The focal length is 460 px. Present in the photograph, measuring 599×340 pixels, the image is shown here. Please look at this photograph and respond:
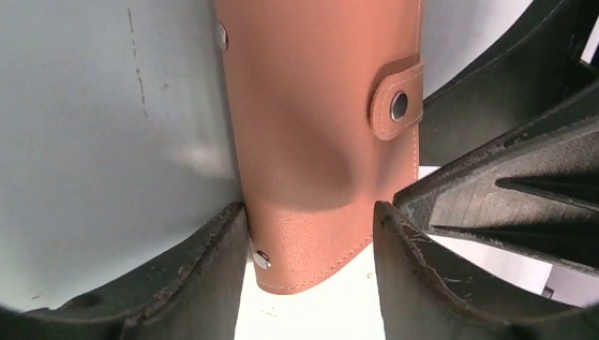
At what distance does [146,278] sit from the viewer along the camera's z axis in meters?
0.086

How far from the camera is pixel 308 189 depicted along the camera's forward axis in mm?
138

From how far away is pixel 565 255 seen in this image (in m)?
0.154

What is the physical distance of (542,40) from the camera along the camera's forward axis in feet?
0.564

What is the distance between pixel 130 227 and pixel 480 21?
0.195 m

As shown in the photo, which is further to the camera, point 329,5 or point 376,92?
point 376,92

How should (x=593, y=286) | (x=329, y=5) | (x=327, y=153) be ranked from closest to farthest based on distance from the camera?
(x=329, y=5) < (x=327, y=153) < (x=593, y=286)

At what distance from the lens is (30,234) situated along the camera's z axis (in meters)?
0.106

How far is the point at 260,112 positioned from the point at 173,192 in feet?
0.112

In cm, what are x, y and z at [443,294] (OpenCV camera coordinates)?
(2.3, 2.0, 7.5)

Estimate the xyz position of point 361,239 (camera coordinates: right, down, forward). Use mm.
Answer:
(23, 25, 166)

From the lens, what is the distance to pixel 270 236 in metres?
0.145

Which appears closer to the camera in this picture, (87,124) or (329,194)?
(87,124)

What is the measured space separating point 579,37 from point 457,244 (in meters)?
0.184

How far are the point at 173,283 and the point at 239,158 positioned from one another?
0.060 meters

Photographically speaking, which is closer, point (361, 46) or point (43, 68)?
point (43, 68)

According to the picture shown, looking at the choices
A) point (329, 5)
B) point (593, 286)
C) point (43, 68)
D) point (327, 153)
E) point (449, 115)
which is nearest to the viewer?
point (43, 68)

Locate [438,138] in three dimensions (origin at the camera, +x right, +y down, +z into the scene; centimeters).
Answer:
(5.9, -1.3, 19.2)

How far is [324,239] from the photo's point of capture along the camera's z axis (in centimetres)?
15.1

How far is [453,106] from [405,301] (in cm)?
11.4

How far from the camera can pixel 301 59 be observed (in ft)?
0.386

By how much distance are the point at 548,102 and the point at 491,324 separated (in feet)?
0.543

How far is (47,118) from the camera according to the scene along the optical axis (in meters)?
0.099
